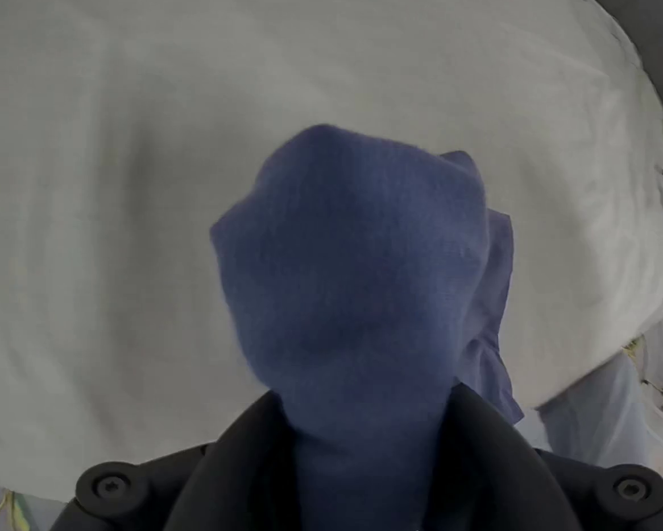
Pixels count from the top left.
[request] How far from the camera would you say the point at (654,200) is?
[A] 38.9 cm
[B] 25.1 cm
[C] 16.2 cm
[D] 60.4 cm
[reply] [A] 38.9 cm
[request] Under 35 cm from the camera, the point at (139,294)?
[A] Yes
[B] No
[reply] [A] Yes
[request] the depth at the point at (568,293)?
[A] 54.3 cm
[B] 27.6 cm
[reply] [B] 27.6 cm
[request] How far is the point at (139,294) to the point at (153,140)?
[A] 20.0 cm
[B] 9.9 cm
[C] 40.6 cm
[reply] [B] 9.9 cm
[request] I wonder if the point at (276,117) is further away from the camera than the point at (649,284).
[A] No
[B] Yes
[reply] [A] No
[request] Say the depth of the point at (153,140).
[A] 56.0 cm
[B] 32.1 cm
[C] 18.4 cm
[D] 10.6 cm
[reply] [C] 18.4 cm
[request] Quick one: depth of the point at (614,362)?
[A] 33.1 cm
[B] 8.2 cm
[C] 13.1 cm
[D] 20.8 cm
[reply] [A] 33.1 cm
